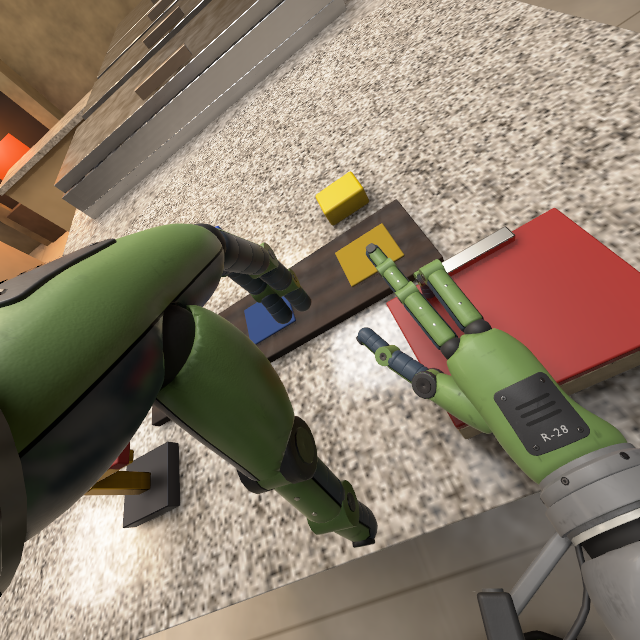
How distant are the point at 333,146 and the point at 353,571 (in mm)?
1351

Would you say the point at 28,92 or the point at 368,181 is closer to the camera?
the point at 368,181

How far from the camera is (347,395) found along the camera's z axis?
0.40 m

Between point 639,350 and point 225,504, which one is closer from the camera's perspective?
point 639,350

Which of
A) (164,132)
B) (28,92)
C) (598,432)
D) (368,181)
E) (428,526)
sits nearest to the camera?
(598,432)

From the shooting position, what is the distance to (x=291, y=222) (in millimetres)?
603

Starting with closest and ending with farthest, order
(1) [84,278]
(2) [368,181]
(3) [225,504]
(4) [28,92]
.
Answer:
1. (1) [84,278]
2. (3) [225,504]
3. (2) [368,181]
4. (4) [28,92]

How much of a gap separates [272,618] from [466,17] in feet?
6.14

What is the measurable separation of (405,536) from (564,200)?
0.42m

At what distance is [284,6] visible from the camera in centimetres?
86.6

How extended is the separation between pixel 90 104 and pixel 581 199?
6.231ft

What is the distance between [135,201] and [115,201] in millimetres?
153

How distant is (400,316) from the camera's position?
32.1 cm

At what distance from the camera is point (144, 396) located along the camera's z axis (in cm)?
6.4

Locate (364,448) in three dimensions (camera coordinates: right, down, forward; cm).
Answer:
(5.1, 14.7, 36.0)

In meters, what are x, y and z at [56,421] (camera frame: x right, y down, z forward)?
(-0.040, 0.015, 0.048)

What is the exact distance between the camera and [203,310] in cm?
8.3

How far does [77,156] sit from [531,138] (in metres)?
1.32

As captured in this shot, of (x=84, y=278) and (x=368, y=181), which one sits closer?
(x=84, y=278)

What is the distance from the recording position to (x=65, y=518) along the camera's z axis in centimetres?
54.1

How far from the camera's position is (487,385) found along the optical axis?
0.653 feet

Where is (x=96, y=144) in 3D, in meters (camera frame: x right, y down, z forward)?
(-0.721, -0.566, 1.013)

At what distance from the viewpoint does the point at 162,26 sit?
4.130 ft
